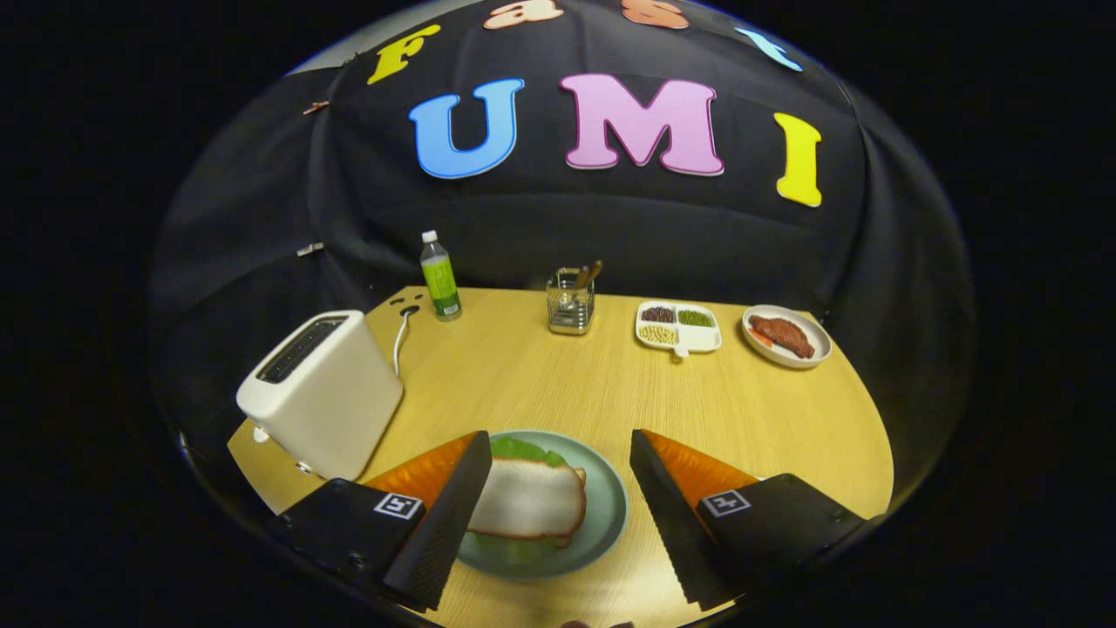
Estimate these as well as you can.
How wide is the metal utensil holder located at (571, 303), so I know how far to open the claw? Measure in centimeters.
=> 8.5 centimeters
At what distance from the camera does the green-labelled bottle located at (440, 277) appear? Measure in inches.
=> 21.3 inches
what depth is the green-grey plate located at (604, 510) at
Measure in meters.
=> 0.212 meters
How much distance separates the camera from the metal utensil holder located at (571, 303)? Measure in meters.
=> 0.507 meters
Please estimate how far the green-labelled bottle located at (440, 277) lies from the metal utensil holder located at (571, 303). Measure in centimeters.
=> 27.8 centimeters
